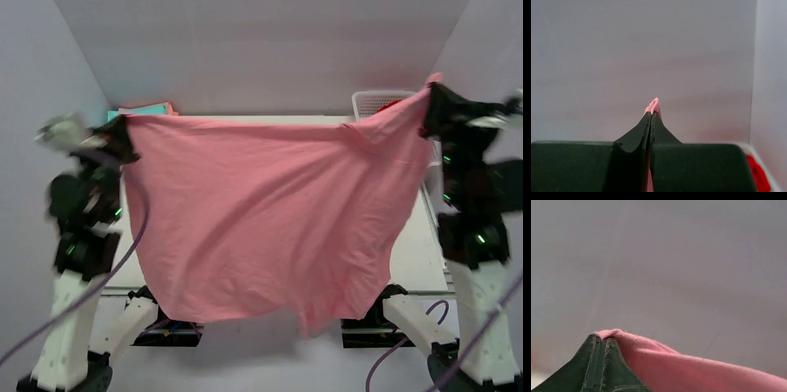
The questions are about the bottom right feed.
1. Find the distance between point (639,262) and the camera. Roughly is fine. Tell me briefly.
It's 706 mm away.
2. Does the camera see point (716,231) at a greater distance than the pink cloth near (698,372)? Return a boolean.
True
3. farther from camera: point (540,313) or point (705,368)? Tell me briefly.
Point (540,313) is more distant.
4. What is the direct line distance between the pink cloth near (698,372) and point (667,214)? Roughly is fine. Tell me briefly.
It's about 530 mm.
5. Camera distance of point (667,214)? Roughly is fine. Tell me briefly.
Close to 665 mm.
